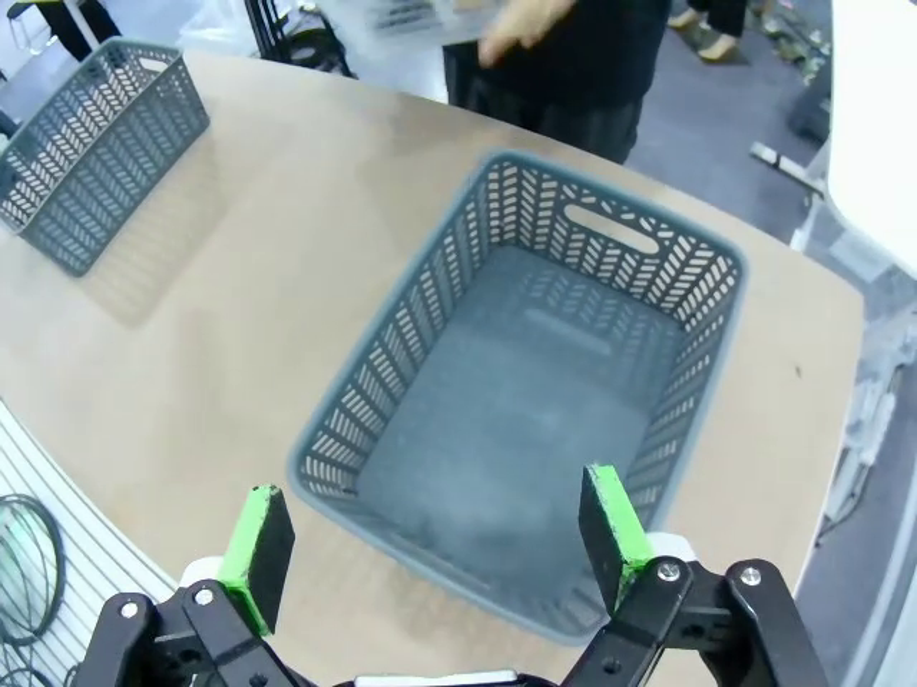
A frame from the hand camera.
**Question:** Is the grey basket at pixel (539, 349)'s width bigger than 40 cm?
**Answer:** no

